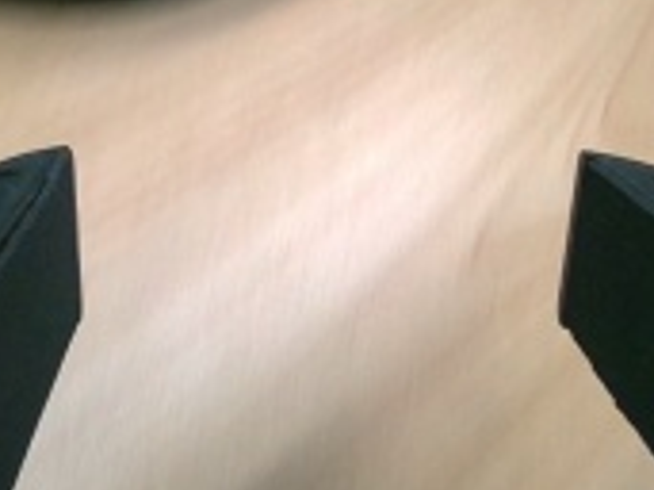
distance from camera to point (219,139) (centimeters) ... 17.9
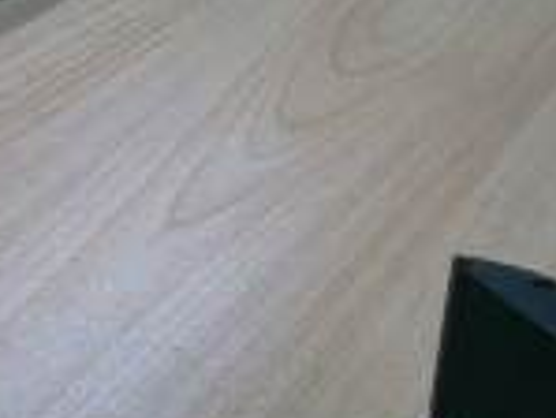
distance from camera to point (125,225) (centimeters) ... 17.7
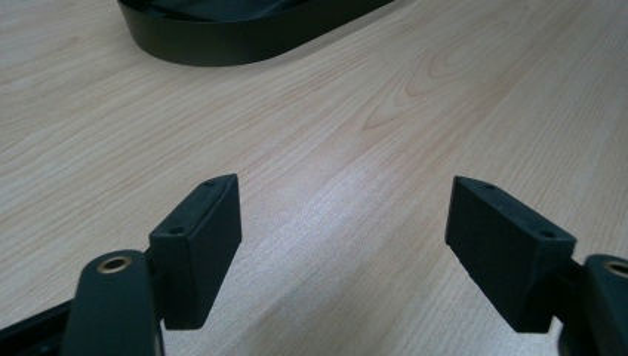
distance from camera to point (578,190) (centimeters) ... 16.2
